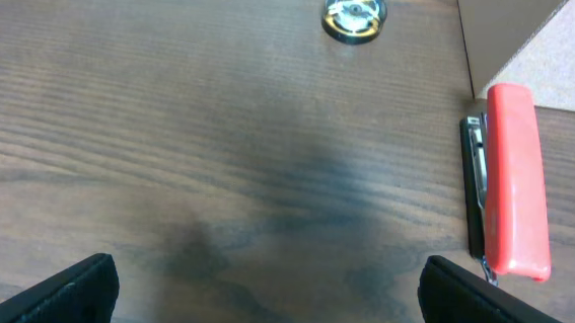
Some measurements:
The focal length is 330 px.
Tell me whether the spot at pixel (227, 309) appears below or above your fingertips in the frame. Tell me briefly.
The spot at pixel (227, 309) appears below the fingertips in the frame.
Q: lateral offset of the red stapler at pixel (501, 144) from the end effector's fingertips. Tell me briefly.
For the red stapler at pixel (501, 144): 0.12 metres right.
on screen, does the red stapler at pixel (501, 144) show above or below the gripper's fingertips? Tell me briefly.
In the shot, the red stapler at pixel (501, 144) is above the gripper's fingertips.
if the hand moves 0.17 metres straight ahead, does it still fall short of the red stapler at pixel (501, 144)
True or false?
False.
